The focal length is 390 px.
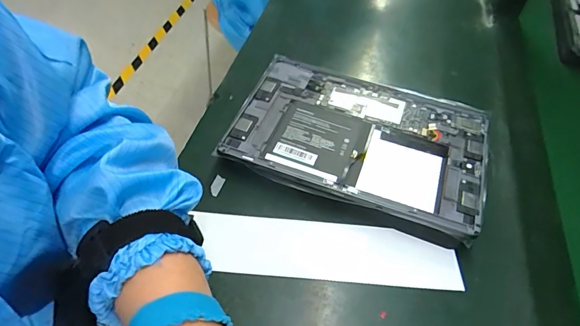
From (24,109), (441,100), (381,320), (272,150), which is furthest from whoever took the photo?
(441,100)

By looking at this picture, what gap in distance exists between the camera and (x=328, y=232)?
0.375 meters

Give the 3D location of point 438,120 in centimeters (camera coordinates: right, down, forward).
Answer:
(16.5, -4.8, 43.6)

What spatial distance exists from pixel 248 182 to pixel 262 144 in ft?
0.137

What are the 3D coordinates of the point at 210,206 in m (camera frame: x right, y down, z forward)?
(-0.077, 0.042, 0.379)

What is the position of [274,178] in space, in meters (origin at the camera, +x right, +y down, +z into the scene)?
(-0.015, 0.015, 0.377)

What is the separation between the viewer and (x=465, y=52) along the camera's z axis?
0.553 metres

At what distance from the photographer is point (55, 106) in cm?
25.7

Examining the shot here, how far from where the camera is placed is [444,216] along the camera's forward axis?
14.09 inches

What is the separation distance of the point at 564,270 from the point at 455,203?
0.113 m

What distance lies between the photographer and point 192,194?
27.5cm

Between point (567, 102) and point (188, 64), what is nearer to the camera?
point (567, 102)

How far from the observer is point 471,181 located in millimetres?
381

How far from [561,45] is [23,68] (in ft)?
2.164

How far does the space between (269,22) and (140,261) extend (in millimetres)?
472

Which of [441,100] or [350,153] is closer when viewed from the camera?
[350,153]

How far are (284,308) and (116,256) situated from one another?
0.491 feet

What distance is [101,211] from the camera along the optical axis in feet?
0.817

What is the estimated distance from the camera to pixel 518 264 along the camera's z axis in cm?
35.1

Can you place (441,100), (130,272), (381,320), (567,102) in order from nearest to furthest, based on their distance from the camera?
(130,272)
(381,320)
(441,100)
(567,102)

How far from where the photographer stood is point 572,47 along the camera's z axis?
560 mm

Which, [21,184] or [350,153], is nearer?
[21,184]

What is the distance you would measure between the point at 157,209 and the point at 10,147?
89mm
